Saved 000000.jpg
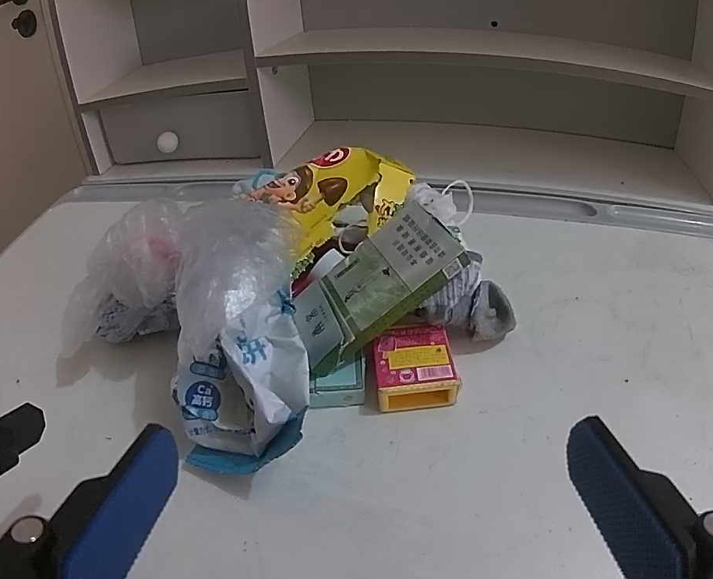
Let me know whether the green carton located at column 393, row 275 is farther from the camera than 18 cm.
Yes.
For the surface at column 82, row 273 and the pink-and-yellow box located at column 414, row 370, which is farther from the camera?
surface at column 82, row 273
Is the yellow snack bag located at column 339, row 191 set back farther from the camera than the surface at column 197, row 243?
Yes.
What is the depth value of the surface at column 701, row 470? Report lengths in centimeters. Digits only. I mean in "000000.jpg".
19.3
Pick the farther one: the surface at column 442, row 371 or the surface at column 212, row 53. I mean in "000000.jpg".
surface at column 212, row 53
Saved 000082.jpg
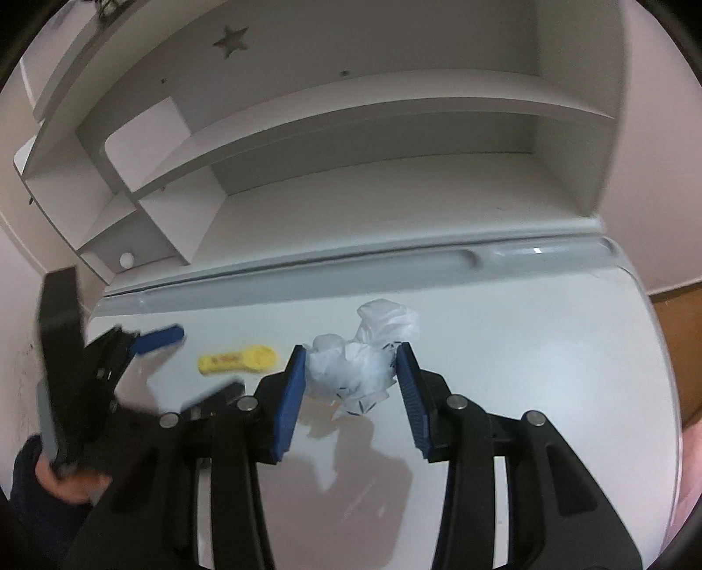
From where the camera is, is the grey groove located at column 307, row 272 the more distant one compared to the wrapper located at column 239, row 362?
Yes.
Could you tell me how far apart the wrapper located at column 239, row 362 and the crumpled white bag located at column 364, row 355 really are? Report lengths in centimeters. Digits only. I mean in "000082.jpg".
13.1
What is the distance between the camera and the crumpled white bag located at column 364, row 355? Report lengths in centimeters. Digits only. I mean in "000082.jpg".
10.6
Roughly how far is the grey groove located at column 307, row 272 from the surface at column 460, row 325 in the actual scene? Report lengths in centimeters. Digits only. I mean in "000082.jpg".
14.0
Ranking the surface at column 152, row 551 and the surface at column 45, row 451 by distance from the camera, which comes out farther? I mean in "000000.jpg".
surface at column 45, row 451
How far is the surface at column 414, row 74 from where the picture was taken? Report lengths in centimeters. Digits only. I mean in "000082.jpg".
21.7
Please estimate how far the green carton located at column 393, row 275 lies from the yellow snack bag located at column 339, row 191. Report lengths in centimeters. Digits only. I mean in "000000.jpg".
9.4
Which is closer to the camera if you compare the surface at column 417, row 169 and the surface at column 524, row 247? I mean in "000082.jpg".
surface at column 524, row 247
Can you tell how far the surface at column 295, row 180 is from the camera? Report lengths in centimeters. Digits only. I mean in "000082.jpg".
35.3
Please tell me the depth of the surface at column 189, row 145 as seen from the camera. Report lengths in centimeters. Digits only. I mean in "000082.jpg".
23.3
